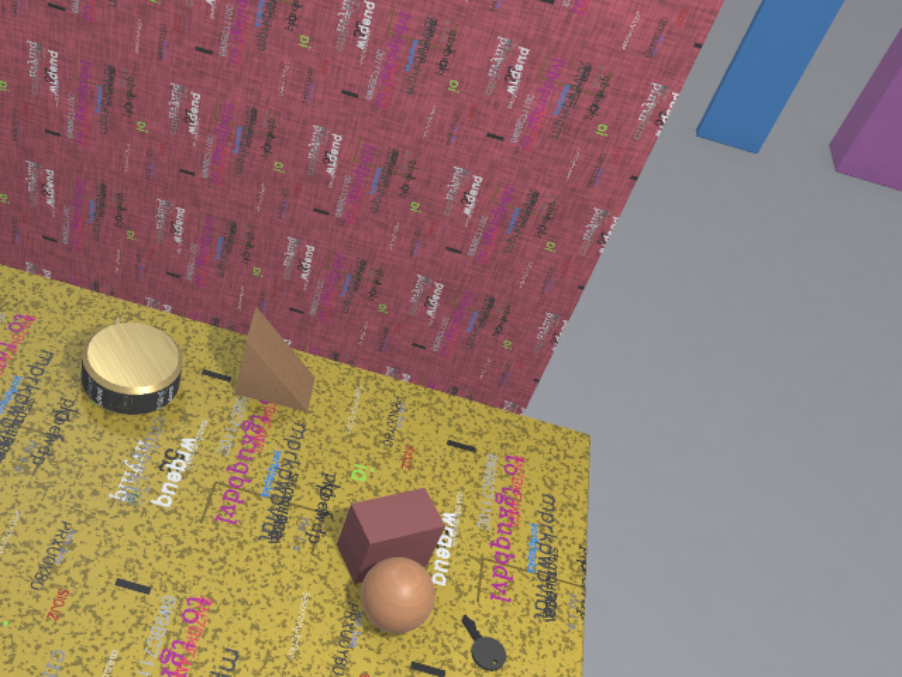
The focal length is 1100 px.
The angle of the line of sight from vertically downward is 48 degrees.
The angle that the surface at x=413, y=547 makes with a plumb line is 0 degrees.
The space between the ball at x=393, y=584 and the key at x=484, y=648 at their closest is 4 centimeters.
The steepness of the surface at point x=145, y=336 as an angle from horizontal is 0 degrees.
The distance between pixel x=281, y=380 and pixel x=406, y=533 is 20 centimeters.
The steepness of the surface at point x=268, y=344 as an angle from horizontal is 46 degrees.
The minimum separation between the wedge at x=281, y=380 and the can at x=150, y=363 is 5 centimeters.
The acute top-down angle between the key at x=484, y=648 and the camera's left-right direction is 37 degrees.
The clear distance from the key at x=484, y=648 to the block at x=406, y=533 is 5 centimeters.
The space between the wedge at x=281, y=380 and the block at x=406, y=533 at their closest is 14 centimeters.
